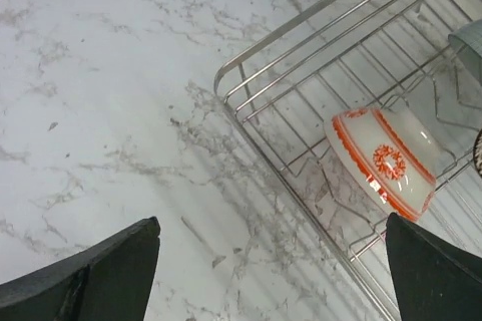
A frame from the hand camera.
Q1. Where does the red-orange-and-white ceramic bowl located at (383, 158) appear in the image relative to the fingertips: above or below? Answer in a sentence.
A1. The red-orange-and-white ceramic bowl located at (383, 158) appears above the fingertips in the image.

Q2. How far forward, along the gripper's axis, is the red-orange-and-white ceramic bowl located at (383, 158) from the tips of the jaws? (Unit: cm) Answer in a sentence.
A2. Along the gripper's pointing direction, the red-orange-and-white ceramic bowl located at (383, 158) lies ahead of the fingertips by 10.8cm.

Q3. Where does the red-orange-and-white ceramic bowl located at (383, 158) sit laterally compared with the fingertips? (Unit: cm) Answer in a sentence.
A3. Seen from the wrist camera, the red-orange-and-white ceramic bowl located at (383, 158) is offset from the fingertips by 7.9cm right.

